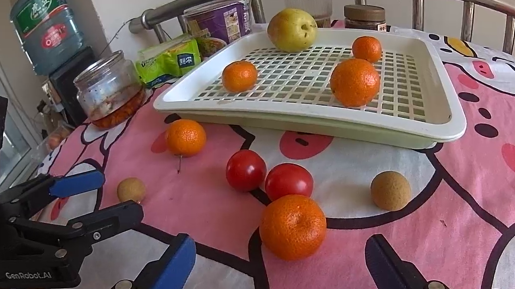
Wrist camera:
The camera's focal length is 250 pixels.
Does the width of the tangerine at 294,223 exceed 0.79 in? Write 1 for yes and 0 for no.
1

Which has more distance from the camera: the white slotted tray or the tangerine at 294,223?
The white slotted tray.

Please compute the straight-line distance between the tangerine at 294,223 and the white slotted tray at 415,110.
6.5 in.

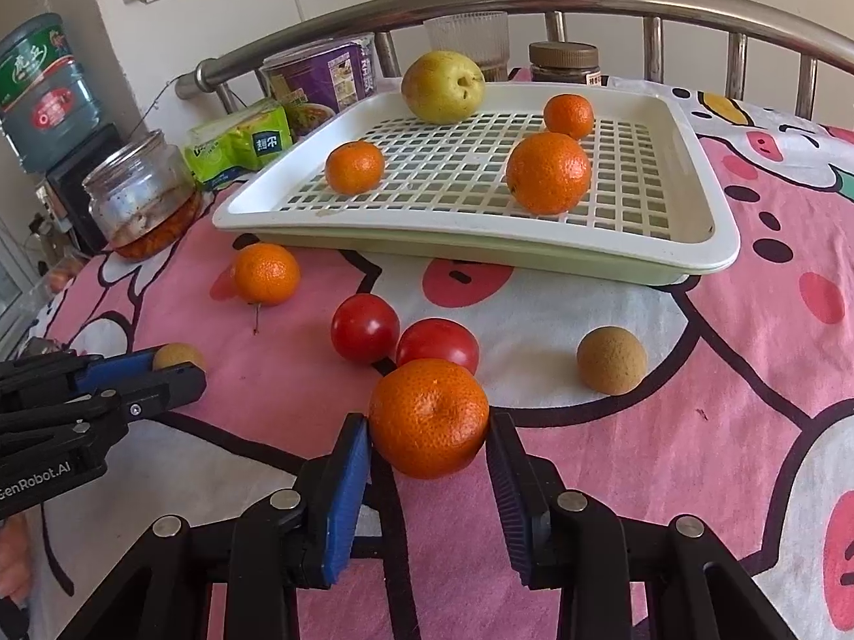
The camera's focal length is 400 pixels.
Which has more distance from the camera: the tangerine at 355,163 or the large orange at 428,411?
The tangerine.

Please compute the straight-line distance between the tangerine at 355,163 and the white slotted tray at 653,219.
7.3 in.

